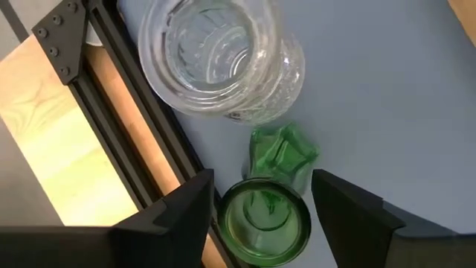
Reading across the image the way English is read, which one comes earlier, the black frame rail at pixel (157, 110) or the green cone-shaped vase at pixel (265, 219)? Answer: the black frame rail
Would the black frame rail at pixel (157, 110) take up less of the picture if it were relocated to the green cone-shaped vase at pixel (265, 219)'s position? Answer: no
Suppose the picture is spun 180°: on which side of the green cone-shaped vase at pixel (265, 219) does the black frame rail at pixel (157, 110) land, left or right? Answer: right
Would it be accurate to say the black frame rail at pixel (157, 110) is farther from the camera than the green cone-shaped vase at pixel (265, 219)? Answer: yes
